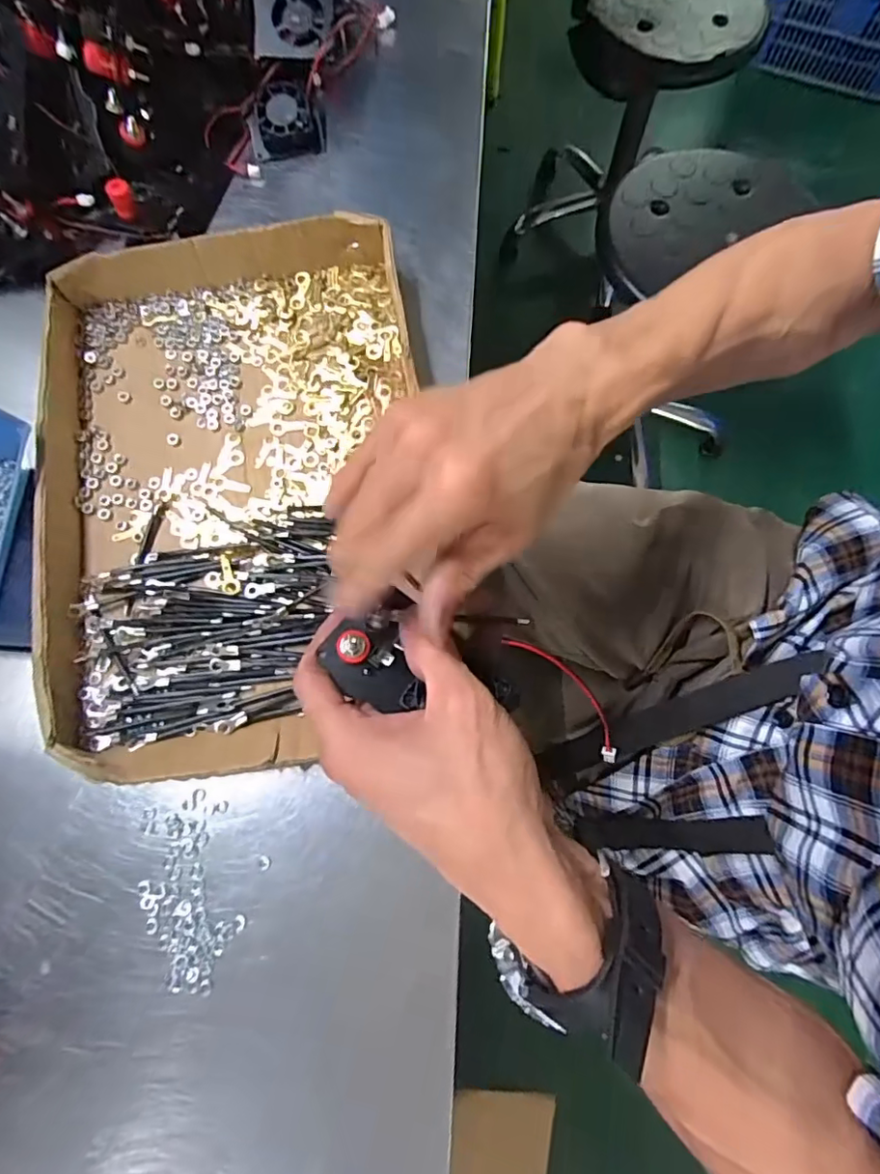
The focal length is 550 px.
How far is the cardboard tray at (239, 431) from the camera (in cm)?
32.9
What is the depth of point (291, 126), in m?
0.406
